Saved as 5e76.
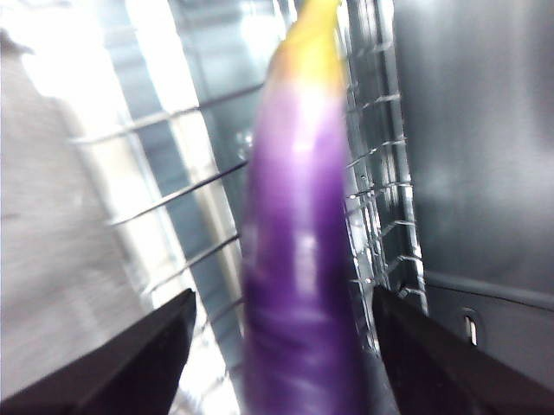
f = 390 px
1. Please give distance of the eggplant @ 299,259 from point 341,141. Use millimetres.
roughly 33mm
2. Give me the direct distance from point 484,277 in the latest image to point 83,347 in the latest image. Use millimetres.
roughly 264mm
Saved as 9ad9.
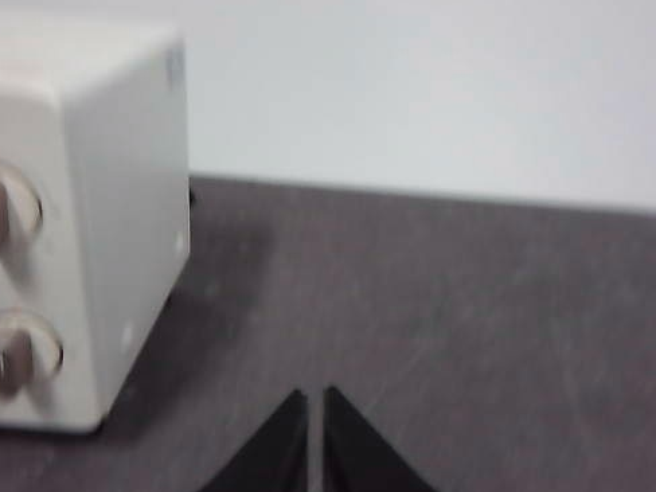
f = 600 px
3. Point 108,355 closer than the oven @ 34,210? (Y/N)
N
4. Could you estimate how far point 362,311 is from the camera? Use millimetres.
roughly 488mm
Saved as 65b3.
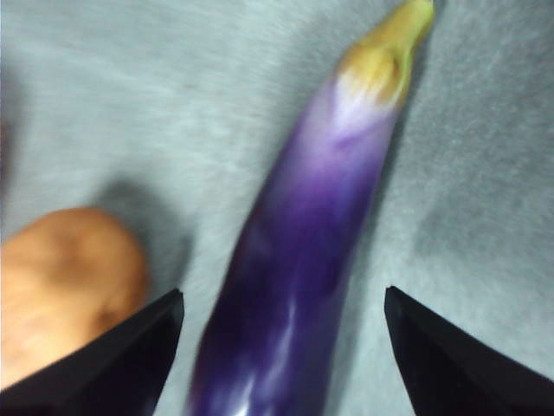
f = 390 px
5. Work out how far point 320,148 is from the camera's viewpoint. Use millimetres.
roughly 114mm
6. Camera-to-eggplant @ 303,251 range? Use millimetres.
roughly 108mm
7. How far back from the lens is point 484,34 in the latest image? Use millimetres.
roughly 128mm
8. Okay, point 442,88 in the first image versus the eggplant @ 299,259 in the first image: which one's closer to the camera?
the eggplant @ 299,259 in the first image
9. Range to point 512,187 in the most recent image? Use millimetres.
roughly 133mm
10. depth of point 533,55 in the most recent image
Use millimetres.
roughly 125mm
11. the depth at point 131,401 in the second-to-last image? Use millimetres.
roughly 369mm
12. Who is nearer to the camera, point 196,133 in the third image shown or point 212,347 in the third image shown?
point 212,347 in the third image shown
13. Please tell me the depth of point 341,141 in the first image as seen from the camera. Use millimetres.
roughly 102mm
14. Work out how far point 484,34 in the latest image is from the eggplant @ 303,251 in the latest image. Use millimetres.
roughly 93mm
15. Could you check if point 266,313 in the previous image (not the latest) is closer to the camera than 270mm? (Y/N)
N
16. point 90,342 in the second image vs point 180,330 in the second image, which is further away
point 180,330 in the second image
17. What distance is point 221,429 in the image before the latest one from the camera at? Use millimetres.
roughly 354mm
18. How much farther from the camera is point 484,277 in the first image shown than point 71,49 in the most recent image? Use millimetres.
126mm
